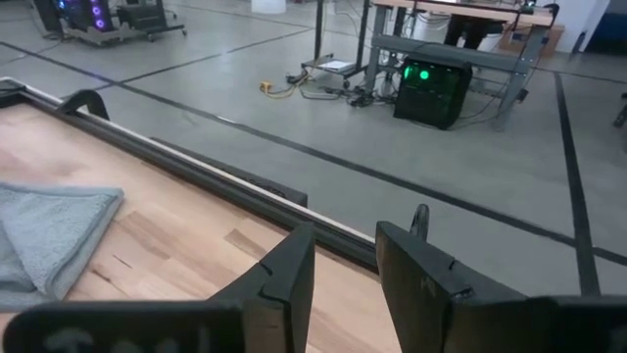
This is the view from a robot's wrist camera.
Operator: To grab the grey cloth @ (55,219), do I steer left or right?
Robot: left
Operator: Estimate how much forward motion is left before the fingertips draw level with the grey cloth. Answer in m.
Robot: about 0.197m
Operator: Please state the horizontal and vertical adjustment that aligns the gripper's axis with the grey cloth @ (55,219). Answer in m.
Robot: left: 0.282m, down: 0.101m
